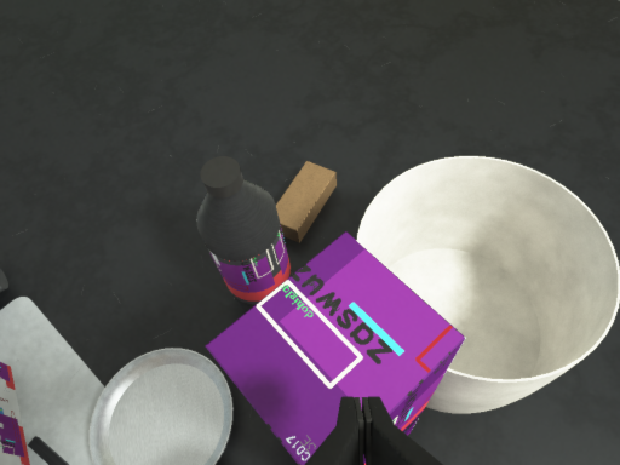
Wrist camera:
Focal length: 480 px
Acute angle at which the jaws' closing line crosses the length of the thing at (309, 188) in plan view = 61 degrees
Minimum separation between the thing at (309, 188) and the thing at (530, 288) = 9 cm
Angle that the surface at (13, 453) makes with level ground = 90 degrees
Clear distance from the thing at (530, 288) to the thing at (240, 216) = 7 cm
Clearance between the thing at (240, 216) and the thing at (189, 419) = 6 cm
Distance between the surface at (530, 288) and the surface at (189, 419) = 35 cm
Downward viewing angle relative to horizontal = 58 degrees
